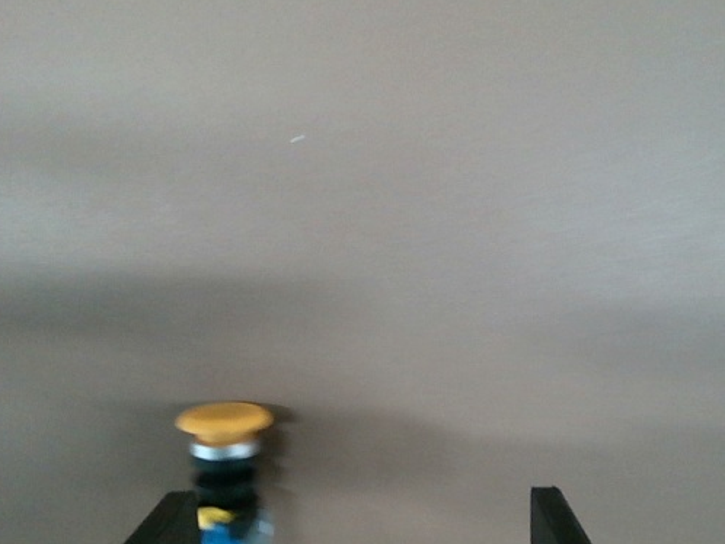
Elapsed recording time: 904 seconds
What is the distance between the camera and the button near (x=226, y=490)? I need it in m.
roughly 0.265 m
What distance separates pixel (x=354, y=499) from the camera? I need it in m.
roughly 0.274 m
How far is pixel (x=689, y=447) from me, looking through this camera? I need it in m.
roughly 0.259 m
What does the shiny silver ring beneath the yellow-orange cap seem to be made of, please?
Metal or metallic-looking plastic
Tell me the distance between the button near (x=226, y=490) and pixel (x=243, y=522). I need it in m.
roughly 0.018 m
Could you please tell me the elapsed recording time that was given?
The elapsed recording time given was 904 seconds.
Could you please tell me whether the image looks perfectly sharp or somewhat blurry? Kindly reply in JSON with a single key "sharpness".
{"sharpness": "somewhat blurry"}
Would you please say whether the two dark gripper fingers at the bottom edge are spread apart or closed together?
The two gripper fingers are spread apart.
